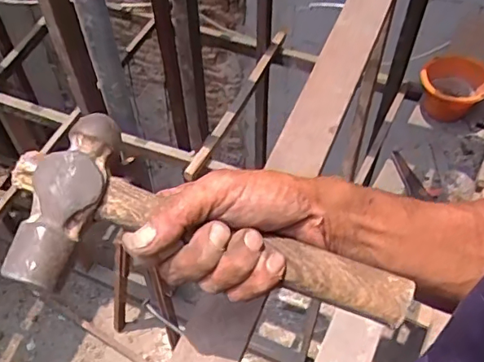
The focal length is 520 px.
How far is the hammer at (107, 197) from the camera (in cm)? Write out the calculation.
Edge pixels: (13, 242), (413, 282)
True span across the view ≈ 24.5 cm
Span in pixels = √((413 - 13)² + (282 - 242)²) = 402 px
Distance = focal length × true span / span in pixels = 520 × 24.5 / 402 = 31.7 cm
